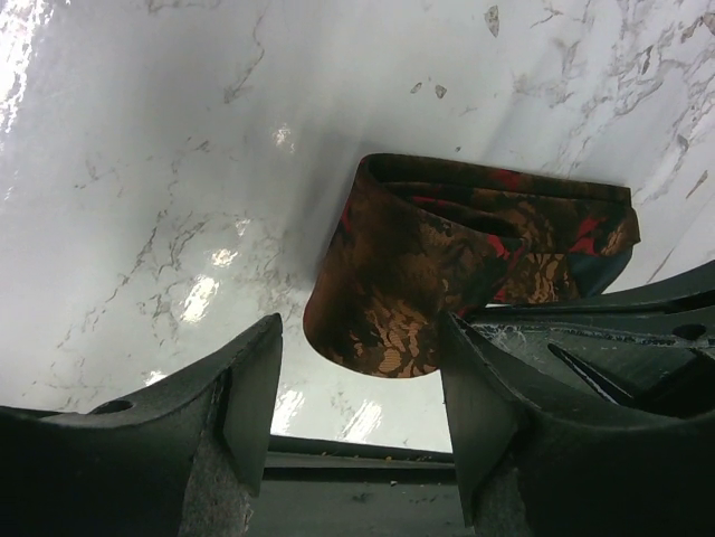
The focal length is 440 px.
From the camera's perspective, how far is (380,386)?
0.811 ft

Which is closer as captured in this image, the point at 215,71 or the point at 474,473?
the point at 474,473

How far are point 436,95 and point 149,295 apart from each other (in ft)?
0.451

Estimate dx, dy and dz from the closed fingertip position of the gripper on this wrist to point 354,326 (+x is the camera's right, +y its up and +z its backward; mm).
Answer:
(-2, -2, -10)

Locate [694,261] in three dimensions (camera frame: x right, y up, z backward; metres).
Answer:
(0.259, 0.007, -0.339)

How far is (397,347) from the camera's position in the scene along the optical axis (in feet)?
0.525

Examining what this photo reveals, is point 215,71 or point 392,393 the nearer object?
point 215,71

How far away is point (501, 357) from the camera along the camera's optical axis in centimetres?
10.5

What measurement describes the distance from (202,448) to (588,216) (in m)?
0.230

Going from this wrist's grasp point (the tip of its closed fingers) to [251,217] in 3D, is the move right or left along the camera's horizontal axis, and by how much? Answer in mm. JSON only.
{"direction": "left", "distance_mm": 41}

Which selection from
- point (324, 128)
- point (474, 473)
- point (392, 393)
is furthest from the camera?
point (392, 393)

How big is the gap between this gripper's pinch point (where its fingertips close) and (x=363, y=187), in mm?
48

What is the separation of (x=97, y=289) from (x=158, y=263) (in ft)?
0.073

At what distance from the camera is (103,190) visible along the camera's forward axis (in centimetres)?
14.2

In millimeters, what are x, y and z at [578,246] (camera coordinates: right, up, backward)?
(121, 13, -247)

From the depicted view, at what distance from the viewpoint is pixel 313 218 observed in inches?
7.08

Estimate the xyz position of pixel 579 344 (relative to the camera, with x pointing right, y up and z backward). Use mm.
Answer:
(82, -28, -165)

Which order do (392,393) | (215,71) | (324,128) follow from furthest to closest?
(392,393), (324,128), (215,71)

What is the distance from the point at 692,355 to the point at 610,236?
121 mm

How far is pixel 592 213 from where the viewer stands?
240mm

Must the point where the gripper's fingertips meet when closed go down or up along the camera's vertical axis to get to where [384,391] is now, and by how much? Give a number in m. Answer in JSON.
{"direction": "down", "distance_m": 0.051}

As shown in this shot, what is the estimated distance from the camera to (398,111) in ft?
0.569

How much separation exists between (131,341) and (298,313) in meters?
0.069

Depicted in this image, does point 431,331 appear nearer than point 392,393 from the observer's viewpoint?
Yes

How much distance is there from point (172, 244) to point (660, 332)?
0.180 metres

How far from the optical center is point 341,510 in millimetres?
285

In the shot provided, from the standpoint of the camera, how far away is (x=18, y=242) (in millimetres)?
138
